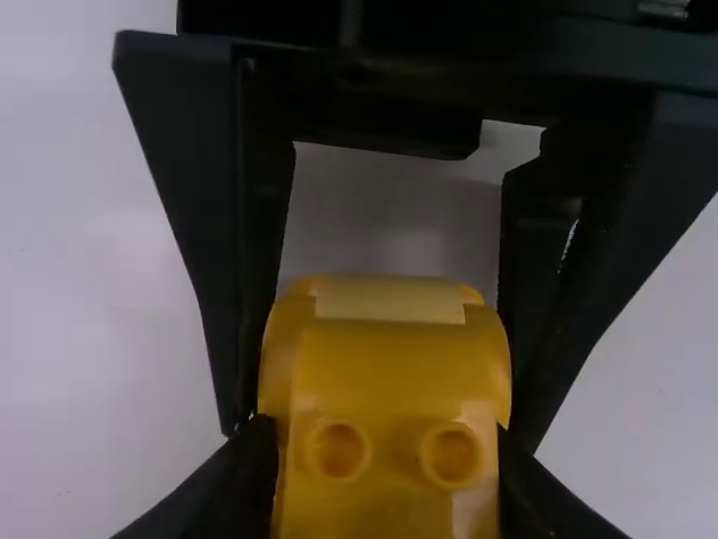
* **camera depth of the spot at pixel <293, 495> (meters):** 0.071
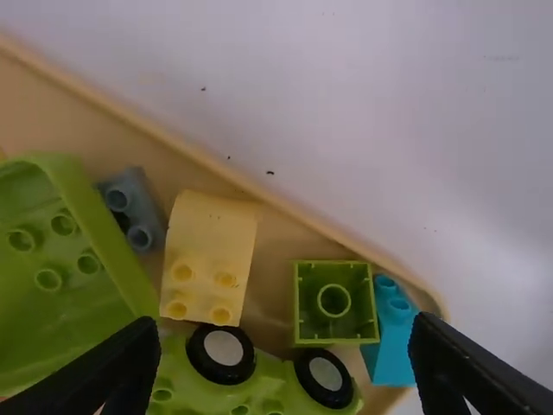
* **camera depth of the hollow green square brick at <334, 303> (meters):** 0.139
